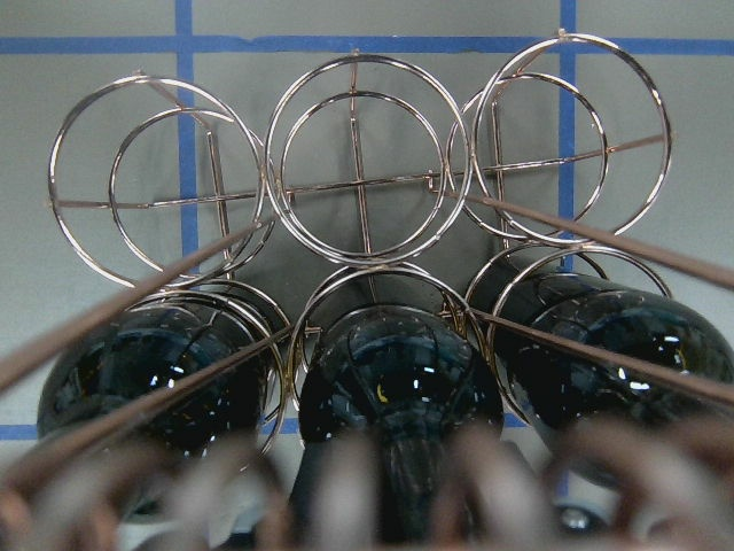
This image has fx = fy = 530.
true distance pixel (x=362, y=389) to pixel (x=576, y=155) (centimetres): 22.6
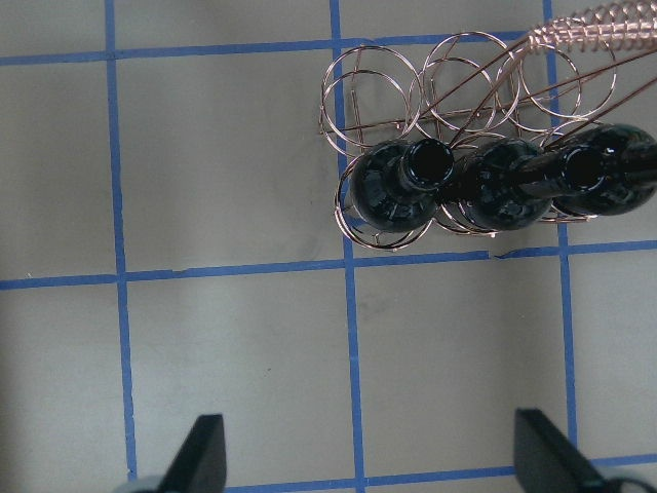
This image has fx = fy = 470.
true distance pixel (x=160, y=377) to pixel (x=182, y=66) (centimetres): 33.5
